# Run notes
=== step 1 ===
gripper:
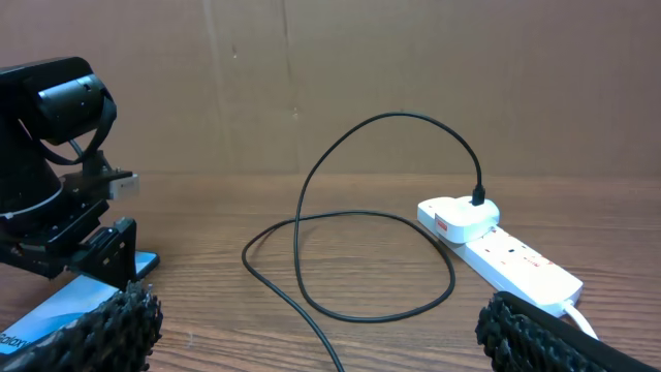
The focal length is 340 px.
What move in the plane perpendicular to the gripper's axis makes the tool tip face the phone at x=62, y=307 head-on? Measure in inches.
left: 11.1 inches, down: 7.6 inches

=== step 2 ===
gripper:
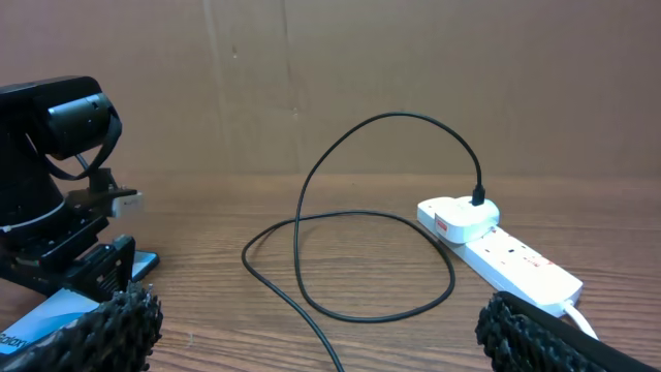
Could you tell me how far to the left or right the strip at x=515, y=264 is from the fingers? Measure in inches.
right: 7.5 inches

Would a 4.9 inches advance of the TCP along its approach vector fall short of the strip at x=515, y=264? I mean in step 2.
yes

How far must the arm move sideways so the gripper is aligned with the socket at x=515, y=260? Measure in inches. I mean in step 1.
right: 7.6 inches

